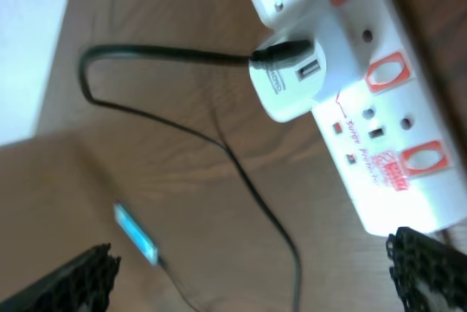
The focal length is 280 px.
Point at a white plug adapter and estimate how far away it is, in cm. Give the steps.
Location: (291, 87)
Endpoints: (256, 91), (345, 34)
Apparent span = √((345 - 256)² + (91 - 34)²) = 106 px
Physical span ≈ 6.0 cm
Depth = focal length × physical span / apparent span = 280 × 6.0 / 106 = 15.8 cm
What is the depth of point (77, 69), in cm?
51.1
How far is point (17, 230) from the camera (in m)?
0.972
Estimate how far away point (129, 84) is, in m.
0.402
